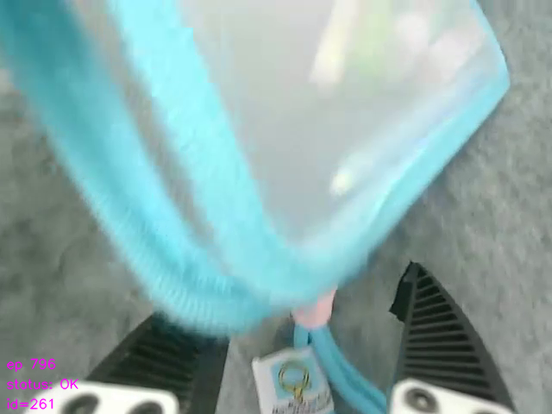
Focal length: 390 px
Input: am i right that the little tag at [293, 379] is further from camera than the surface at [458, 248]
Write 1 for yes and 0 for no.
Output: 0
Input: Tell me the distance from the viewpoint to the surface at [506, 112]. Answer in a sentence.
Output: In camera coordinates, the surface at [506, 112] has a depth of 0.219 m.
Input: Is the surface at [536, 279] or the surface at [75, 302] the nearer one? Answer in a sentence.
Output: Between the surface at [536, 279] and the surface at [75, 302], the one closer to the camera is the surface at [75, 302].
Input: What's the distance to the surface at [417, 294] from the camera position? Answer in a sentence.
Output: Measured from the camera, the surface at [417, 294] is 0.111 m away.
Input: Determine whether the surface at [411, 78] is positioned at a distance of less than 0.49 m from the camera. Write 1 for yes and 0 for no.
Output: 1
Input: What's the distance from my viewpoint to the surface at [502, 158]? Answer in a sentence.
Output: The camera sees the surface at [502, 158] at a depth of 0.210 m.
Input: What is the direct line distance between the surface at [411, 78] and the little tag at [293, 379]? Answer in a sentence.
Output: Between the surface at [411, 78] and the little tag at [293, 379], the distance is 0.157 m.
